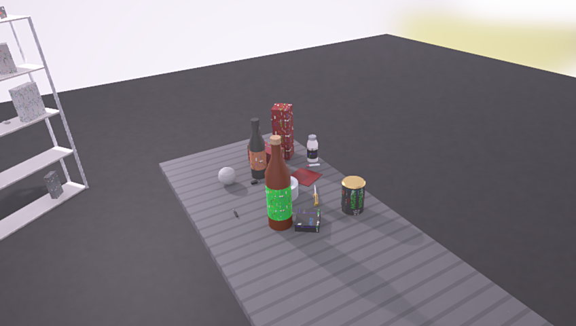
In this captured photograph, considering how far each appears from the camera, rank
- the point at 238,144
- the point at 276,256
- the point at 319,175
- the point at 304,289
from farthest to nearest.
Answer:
the point at 238,144, the point at 319,175, the point at 276,256, the point at 304,289

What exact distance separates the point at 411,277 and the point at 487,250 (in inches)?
55.02

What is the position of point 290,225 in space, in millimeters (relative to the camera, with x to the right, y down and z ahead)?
(7, 195, 1228)

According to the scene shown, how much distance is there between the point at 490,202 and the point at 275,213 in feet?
6.334

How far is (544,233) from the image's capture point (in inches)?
89.69

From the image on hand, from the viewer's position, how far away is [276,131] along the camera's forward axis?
155.6 cm

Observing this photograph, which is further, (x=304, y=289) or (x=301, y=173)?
(x=301, y=173)

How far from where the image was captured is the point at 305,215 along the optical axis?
1236 millimetres

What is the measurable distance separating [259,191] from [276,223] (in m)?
0.236

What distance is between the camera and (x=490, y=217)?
95.56 inches

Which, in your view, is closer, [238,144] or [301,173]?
[301,173]

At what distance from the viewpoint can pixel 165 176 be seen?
1.559 meters

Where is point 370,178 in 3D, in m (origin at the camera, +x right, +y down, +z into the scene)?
(0.599, 0.111, 2.877)

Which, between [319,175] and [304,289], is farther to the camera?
[319,175]

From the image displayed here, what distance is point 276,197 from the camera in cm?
115.8

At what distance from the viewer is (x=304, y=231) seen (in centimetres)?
120.8

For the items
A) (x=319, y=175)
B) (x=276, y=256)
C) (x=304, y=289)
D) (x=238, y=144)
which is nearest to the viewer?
(x=304, y=289)

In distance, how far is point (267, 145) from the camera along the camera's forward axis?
5.084 ft

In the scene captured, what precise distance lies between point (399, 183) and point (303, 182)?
154.3cm

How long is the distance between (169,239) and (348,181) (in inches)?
58.76

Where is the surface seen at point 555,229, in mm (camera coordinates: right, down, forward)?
(1559, 389, 2305)

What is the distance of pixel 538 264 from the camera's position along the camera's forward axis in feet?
6.799

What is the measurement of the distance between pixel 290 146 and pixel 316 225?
0.481 m
